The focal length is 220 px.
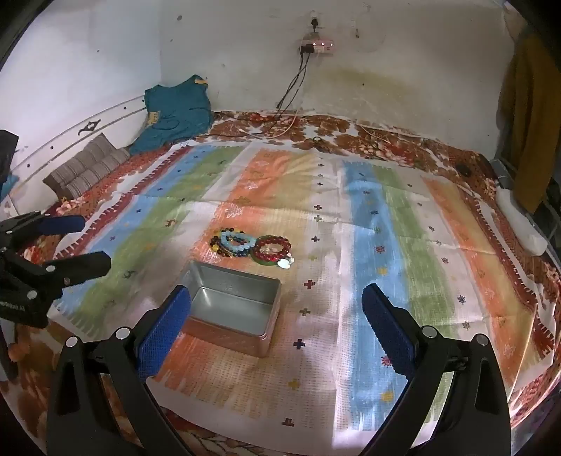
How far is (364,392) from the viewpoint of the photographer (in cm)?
21.3

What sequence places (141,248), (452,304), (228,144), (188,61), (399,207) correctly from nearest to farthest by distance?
(452,304) < (141,248) < (399,207) < (228,144) < (188,61)

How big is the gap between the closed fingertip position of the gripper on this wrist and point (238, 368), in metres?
0.193

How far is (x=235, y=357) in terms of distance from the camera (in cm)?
25.5

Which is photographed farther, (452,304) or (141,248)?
(141,248)

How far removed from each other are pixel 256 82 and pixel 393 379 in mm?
1297

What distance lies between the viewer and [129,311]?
0.279 metres

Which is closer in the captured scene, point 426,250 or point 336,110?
point 426,250

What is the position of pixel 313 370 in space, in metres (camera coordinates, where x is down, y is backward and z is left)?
(0.182, -0.234, -0.044)

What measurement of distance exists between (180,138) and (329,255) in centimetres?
88.9

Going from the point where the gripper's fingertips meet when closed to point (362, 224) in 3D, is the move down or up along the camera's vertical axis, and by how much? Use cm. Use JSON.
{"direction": "up", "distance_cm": 4.8}

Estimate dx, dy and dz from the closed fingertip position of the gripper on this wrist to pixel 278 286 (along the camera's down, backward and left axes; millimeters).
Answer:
(38, -152, 3)

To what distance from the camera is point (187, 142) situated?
0.851m

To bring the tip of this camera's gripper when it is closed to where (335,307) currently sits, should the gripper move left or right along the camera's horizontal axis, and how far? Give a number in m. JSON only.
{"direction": "right", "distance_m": 0.086}

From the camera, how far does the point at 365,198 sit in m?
0.569

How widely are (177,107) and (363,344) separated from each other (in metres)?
1.264

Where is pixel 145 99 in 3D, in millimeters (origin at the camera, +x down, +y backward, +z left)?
(-783, -934, 808)

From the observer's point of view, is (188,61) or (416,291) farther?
(188,61)

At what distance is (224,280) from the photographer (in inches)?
12.53

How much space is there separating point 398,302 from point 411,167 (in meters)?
0.685

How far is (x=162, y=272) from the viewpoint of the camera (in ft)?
1.148

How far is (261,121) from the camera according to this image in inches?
39.39

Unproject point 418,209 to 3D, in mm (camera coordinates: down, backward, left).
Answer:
(-61, -552, -417)

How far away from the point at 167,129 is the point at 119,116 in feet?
1.143

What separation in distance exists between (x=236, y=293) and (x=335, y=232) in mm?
242

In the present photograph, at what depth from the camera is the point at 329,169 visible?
2.244 ft

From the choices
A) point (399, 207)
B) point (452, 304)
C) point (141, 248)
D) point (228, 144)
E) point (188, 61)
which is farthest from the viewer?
point (188, 61)
